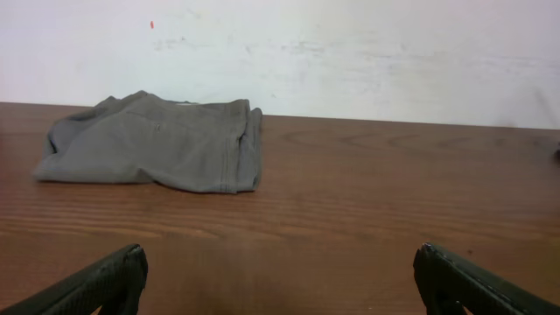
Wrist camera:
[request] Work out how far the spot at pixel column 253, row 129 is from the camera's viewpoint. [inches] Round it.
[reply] 19in
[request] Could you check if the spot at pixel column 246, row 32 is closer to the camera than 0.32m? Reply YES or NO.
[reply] NO
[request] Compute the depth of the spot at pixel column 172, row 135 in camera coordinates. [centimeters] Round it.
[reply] 44cm
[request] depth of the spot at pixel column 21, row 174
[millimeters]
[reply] 380mm
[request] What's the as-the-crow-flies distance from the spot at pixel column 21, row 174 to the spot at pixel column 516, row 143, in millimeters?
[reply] 876mm
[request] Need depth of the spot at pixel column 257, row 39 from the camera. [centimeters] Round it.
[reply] 53cm
